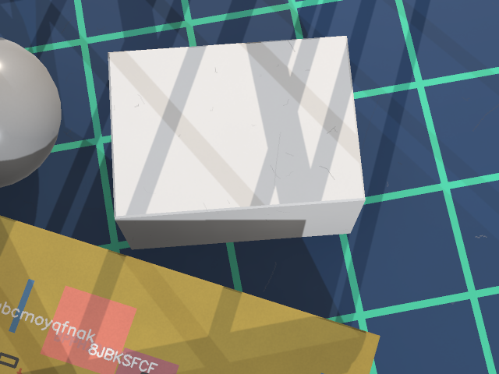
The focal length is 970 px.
Question: Please tell me whether the box at (x=234, y=142) or pixel (x=422, y=171) is farther from the camera.
Answer: pixel (x=422, y=171)

Question: Please tell me whether pixel (x=244, y=319) or pixel (x=95, y=79) is farther from the camera.
Answer: pixel (x=95, y=79)

Question: Tell me the distance from the viewpoint to pixel (x=332, y=89). Report lengths in inches. Round it. Don't use digits.
Answer: sixteen inches

Question: Checking: how far is pixel (x=136, y=221) from my camera right now (inches)? Round it. Don't use digits.
Answer: fifteen inches

Question: How far does the camera sit from pixel (x=382, y=355) (inches)? Round it. Don't use digits.
Answer: seventeen inches

